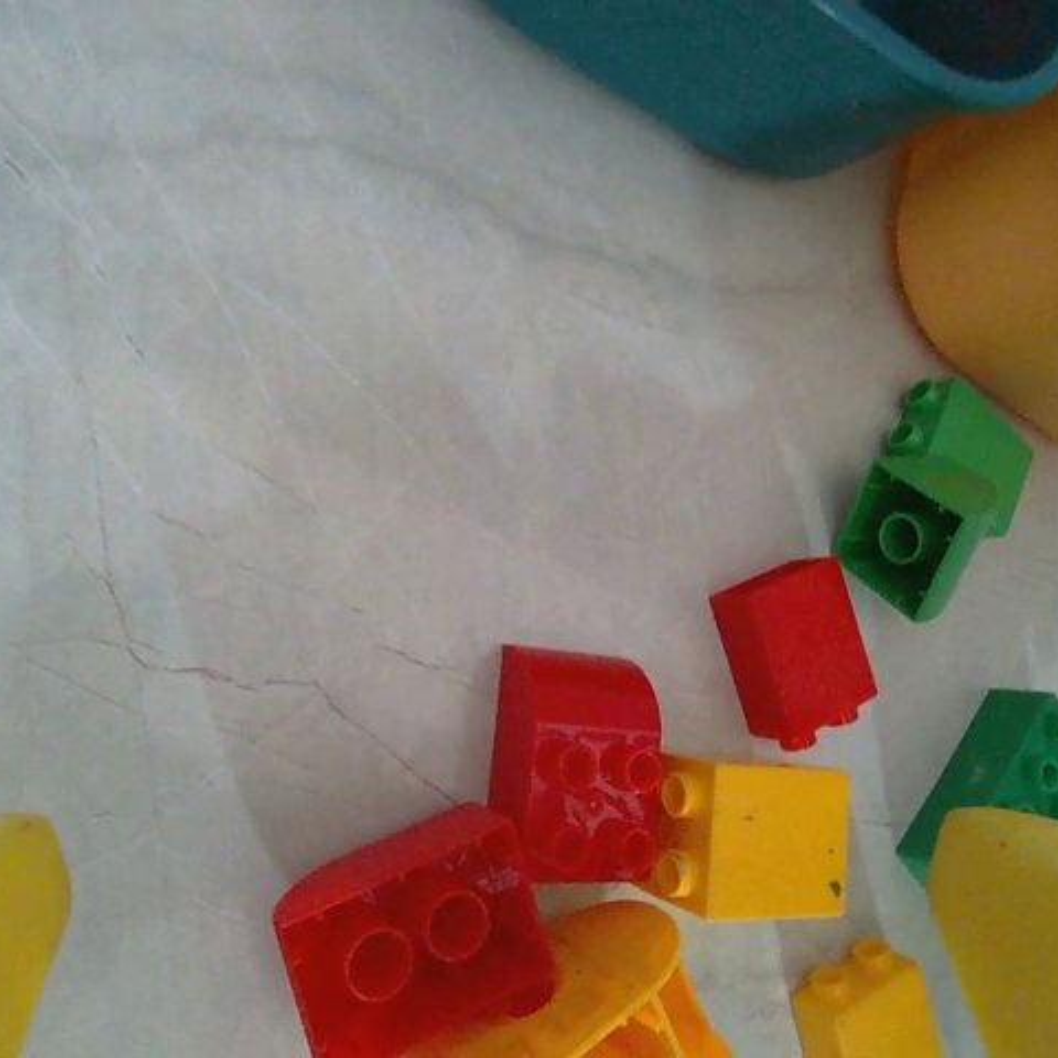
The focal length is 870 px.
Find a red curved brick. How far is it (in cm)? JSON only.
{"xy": [574, 757], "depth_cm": 17.8}
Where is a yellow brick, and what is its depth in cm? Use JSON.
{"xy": [761, 838], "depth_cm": 18.2}
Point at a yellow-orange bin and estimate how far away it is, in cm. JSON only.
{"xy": [1032, 289], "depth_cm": 22.2}
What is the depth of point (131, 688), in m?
0.163
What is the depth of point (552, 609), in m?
0.202
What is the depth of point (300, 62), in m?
0.190
